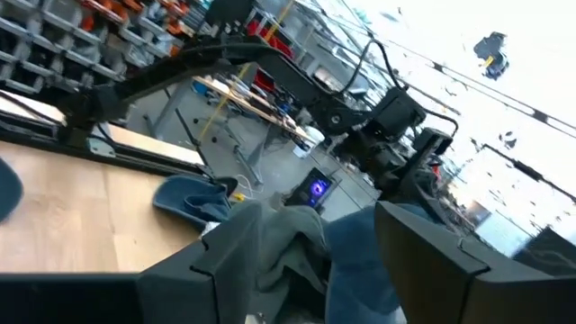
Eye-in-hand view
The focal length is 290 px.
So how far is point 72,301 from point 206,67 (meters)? 0.514 m.
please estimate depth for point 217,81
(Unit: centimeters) 253.9 cm.
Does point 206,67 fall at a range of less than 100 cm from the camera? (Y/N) Y.
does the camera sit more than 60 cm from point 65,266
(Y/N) N.
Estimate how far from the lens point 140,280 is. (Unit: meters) 0.035 m.
